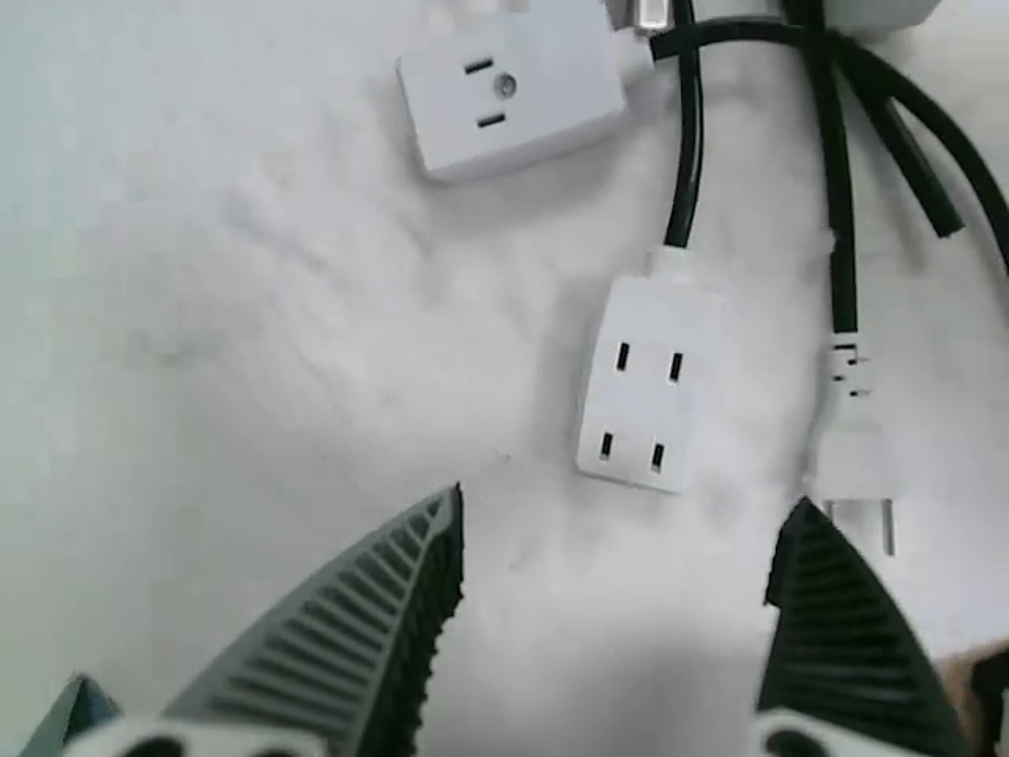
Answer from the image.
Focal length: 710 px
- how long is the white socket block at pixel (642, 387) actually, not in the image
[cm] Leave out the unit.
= 5.7
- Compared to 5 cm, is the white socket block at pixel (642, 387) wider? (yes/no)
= No.
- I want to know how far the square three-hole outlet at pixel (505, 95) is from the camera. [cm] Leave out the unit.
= 16.6
